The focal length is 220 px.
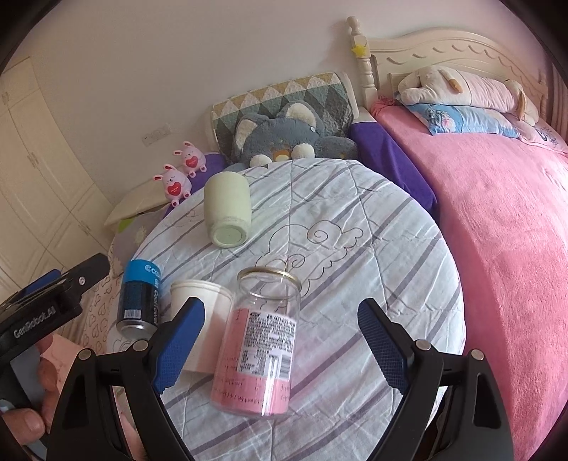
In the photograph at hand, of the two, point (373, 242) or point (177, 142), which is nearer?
point (373, 242)

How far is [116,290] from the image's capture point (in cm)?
104.0

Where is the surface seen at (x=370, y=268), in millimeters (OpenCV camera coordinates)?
(105, 29, 236)

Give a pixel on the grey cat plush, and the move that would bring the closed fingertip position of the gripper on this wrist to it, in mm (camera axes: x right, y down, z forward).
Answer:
(284, 136), offset (16, -479, 702)

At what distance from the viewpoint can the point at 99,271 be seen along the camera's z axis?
122mm

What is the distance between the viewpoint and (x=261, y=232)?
0.330m

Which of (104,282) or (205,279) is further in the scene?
(104,282)

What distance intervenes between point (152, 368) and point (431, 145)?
0.894 m

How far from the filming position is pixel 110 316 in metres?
0.312

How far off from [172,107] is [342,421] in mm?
1523

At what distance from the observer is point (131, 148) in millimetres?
1250

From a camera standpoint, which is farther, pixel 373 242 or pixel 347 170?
pixel 347 170

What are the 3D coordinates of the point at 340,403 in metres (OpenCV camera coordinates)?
(0.055, 0.145, 0.154)

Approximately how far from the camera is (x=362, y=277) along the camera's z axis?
23.2 centimetres

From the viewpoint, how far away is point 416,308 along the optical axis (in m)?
0.188

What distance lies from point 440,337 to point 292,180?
344 mm

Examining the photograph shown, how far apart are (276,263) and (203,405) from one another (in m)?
0.201

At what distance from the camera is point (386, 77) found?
2.619 ft
